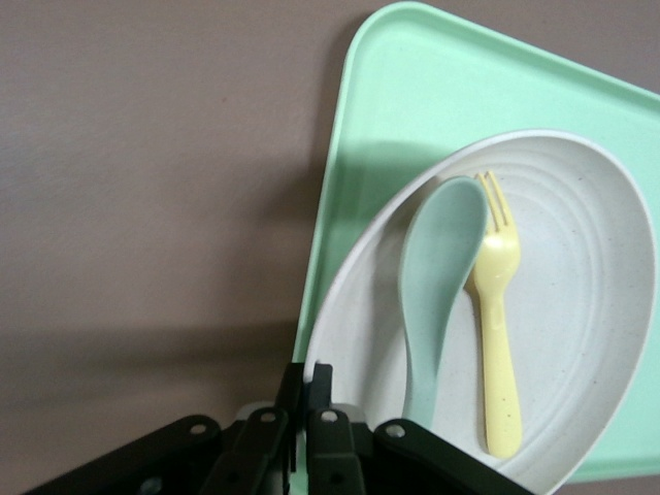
Depth reading at the spoon at 437,278?
a) 4.4 centimetres
b) 34.5 centimetres
c) 17.4 centimetres
d) 8.8 centimetres
=> c
Between the surface at 634,413 and the fork at 498,321, which is at greater depth?
a) the surface at 634,413
b) the fork at 498,321
=> a
If you measured from the camera, would the surface at 140,112 or the plate at 588,309 be closer?
a) the surface at 140,112
b) the plate at 588,309
=> a
Kindly provide the distance between the spoon at 437,278 and the tray at 433,83.
a) 18.1 centimetres
b) 10.2 centimetres
=> b
the depth at the surface at 463,264?
a) 28.8 centimetres
b) 6.6 centimetres
c) 10.7 centimetres
d) 17.6 centimetres
=> d
What is the direct line distance between the surface at 521,233 and the fork at 498,321?
a) 8.5 centimetres
b) 4.6 centimetres
c) 2.5 centimetres
=> b
What distance is there between the surface at 634,413 and the surface at 391,80?
a) 19.8 centimetres
b) 31.7 centimetres
c) 81.4 centimetres
d) 50.8 centimetres
=> b
